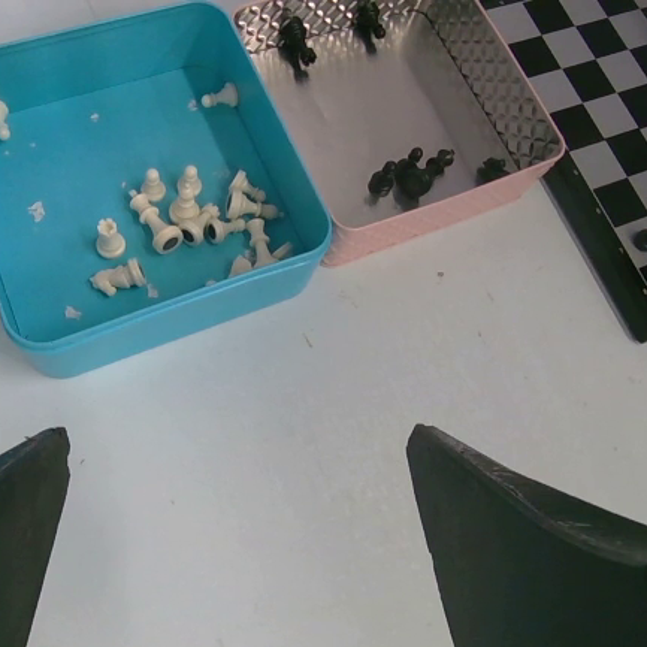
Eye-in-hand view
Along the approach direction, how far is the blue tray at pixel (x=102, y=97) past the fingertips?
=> 306 millimetres.
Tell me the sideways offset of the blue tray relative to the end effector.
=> 94 millimetres left.
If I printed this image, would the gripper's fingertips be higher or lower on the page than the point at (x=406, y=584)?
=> Higher.
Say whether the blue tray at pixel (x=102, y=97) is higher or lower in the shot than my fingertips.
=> Higher.
